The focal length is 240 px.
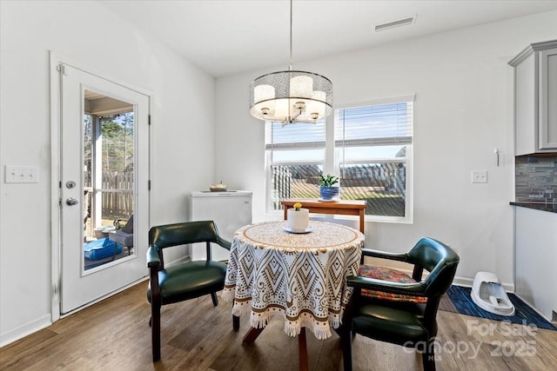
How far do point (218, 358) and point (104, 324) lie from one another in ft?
3.45

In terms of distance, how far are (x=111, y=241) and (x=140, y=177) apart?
706 millimetres

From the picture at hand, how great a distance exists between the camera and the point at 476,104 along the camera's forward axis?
259cm

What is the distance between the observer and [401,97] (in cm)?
286

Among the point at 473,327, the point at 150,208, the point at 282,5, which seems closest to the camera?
the point at 473,327

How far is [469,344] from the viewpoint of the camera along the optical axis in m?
1.73

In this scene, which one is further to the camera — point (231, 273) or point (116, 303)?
point (116, 303)

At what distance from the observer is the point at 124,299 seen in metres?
2.32

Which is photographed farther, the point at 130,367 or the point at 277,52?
the point at 277,52

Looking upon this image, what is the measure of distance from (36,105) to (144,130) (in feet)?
3.11

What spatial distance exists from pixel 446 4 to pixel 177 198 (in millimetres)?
3539

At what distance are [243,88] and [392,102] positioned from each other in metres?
2.10

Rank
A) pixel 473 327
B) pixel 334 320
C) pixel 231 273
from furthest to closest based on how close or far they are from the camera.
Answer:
pixel 473 327 > pixel 231 273 > pixel 334 320

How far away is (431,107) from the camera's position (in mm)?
2760

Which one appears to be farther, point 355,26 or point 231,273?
point 355,26

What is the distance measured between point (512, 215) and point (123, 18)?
14.5 ft

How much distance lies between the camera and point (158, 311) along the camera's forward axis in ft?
5.06

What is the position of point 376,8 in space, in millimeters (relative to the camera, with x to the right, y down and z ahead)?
(926, -1679, 2309)

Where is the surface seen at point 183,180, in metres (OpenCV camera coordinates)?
(-1.28, -0.07, 3.28)

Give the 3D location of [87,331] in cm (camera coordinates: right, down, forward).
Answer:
(-143, 110, 183)

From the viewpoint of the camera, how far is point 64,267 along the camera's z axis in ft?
6.63

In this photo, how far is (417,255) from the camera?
1.61 metres

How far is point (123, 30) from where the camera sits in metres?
2.47
